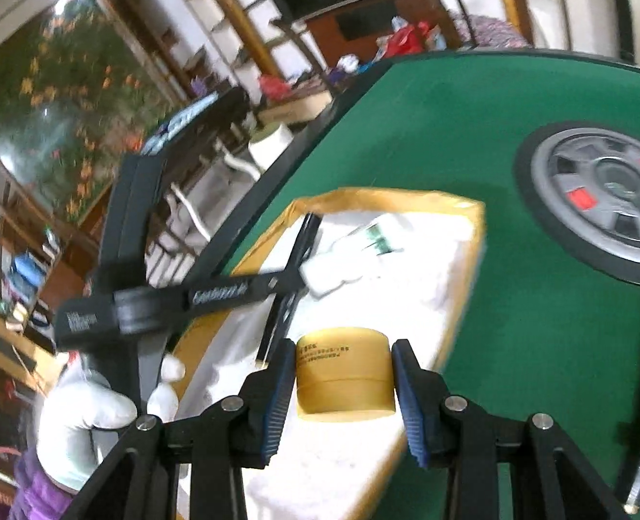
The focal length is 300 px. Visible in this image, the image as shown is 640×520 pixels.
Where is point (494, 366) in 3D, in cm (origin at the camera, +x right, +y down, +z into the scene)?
(10.4, 6.4, 14.8)

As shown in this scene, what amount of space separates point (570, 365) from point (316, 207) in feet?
0.785

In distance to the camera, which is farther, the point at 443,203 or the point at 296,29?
the point at 296,29

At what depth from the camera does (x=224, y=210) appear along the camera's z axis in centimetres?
211.6

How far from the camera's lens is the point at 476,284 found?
186mm

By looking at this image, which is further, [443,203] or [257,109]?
[257,109]

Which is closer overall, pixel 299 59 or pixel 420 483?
pixel 420 483

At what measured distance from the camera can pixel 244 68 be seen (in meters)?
2.464

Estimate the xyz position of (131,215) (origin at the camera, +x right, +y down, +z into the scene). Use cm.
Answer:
(-9.6, -2.3, 12.8)

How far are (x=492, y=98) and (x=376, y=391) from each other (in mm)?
411

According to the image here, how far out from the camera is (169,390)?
5.82 inches

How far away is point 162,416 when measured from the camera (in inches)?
5.42

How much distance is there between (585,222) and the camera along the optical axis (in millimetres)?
163

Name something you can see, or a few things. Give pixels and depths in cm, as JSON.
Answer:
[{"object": "yellow jar", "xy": [343, 377], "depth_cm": 9.1}]

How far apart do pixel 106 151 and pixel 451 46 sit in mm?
2891

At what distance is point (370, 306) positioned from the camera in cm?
19.4

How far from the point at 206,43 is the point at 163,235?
211.8 cm

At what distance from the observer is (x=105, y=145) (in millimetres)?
2148
